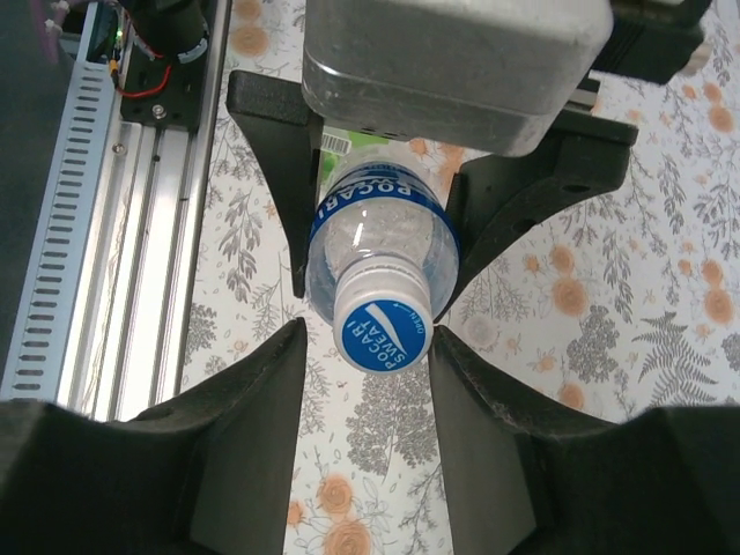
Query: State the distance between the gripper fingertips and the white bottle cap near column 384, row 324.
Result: 0.8 in
